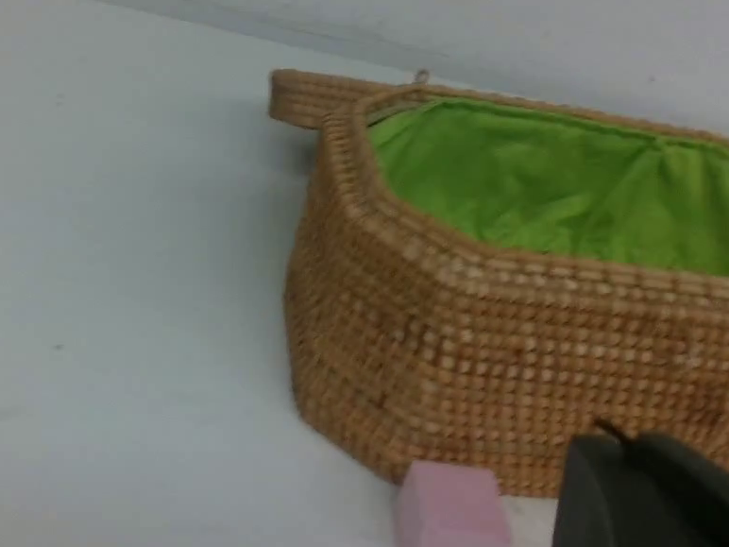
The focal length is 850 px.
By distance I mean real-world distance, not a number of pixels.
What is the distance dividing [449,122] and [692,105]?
1.577 ft

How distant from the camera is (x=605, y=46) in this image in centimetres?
79.5

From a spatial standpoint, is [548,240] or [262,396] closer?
[262,396]

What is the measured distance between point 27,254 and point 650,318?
1.002 feet

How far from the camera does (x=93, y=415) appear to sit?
36.6cm

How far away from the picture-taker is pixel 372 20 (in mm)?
773

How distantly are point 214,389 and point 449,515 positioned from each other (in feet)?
0.423

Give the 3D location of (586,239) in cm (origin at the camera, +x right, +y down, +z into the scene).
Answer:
(12.4, -1.9, 49.2)

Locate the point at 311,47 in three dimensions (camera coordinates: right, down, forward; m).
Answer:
(-0.049, -0.208, 0.785)

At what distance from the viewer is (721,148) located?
0.470 m

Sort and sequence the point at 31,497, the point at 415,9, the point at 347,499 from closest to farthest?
the point at 31,497 < the point at 347,499 < the point at 415,9

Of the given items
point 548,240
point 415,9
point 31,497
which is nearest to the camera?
point 31,497

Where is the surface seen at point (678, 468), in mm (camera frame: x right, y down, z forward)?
(37, 23, 106)

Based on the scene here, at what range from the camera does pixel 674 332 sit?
0.343 m

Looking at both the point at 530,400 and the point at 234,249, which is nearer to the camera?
the point at 530,400

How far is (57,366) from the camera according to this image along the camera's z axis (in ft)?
1.257

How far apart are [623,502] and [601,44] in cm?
75.7

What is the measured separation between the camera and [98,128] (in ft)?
1.853

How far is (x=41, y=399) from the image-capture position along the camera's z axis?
0.365 meters

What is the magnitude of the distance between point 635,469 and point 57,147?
0.495 meters

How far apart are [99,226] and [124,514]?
199 mm

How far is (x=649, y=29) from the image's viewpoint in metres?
0.787
